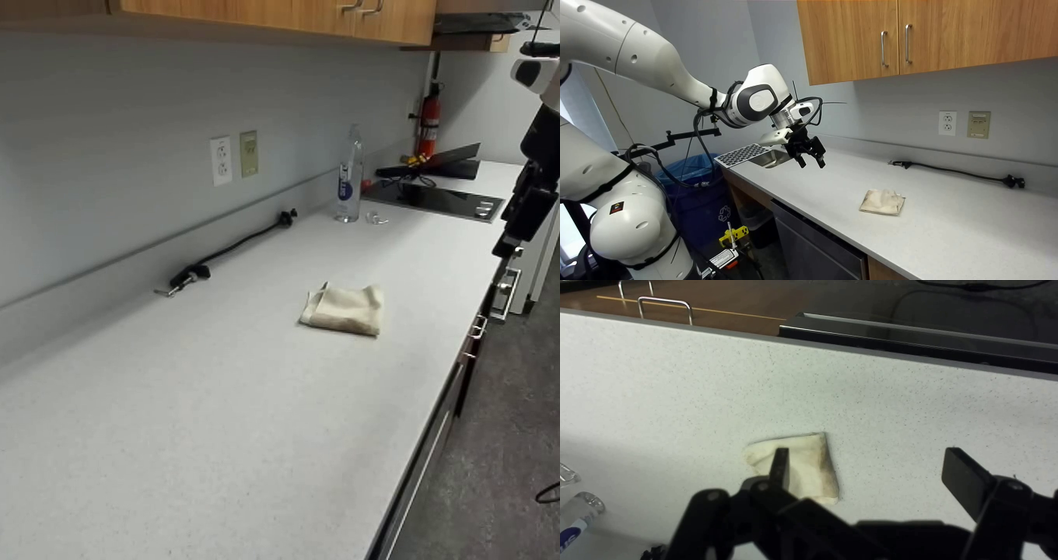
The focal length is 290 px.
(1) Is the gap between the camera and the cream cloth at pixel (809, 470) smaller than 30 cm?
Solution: no
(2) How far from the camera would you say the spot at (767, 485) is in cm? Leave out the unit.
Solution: 11.6
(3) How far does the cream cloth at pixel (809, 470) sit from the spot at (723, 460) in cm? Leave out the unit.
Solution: 17.4
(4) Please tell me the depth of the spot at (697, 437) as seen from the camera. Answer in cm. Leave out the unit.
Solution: 53.2
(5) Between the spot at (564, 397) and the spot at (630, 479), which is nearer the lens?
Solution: spot at (564, 397)
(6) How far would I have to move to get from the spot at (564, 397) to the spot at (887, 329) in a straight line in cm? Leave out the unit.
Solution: 60.8
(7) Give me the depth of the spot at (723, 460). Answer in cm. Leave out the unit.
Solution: 55.1
